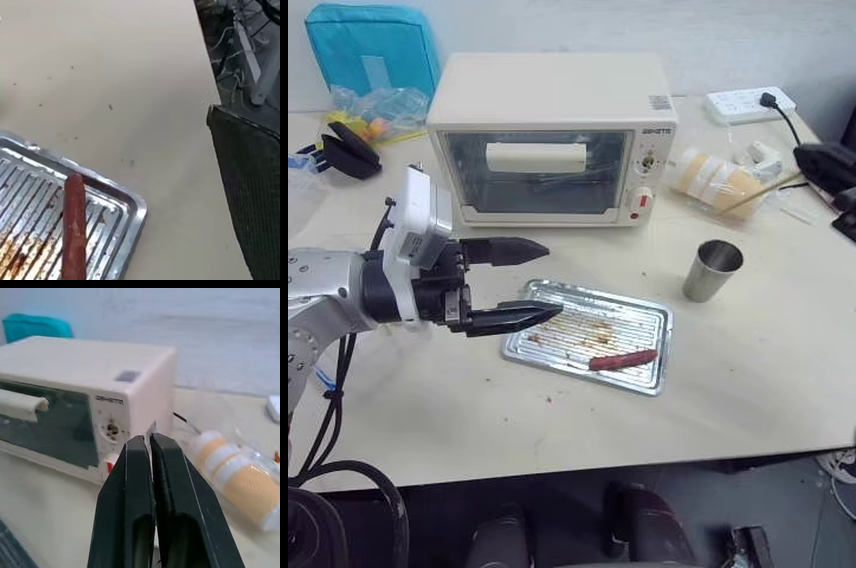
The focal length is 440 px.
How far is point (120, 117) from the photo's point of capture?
1.291 feet

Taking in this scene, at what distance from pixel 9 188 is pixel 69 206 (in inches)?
1.85

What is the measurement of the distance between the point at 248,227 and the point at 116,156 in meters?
0.27

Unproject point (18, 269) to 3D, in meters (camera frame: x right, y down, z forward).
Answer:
(-0.075, 0.080, 0.273)

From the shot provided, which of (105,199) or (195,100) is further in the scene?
(195,100)

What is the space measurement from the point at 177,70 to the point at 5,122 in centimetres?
18.8

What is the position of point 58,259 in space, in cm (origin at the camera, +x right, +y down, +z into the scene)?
(-5.2, 7.5, 28.3)

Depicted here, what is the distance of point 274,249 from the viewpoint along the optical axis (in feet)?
0.27

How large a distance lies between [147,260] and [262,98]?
57.87 inches

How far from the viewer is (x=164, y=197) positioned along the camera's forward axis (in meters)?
0.33

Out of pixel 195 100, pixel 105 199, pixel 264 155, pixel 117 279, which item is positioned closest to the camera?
pixel 264 155

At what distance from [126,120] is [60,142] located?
0.07 metres

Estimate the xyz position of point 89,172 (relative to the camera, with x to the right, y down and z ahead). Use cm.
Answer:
(-3.8, 2.4, 33.3)

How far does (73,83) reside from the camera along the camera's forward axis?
16.64 inches

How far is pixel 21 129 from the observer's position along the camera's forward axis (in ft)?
1.20

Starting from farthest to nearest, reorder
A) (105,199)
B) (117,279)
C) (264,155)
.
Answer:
(105,199) → (117,279) → (264,155)

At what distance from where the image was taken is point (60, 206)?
31.2cm

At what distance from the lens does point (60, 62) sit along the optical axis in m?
0.45

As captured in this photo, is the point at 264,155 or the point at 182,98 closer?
the point at 264,155

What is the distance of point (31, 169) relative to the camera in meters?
0.33

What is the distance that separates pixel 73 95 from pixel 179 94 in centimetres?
10.1

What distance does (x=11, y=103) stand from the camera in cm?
38.8
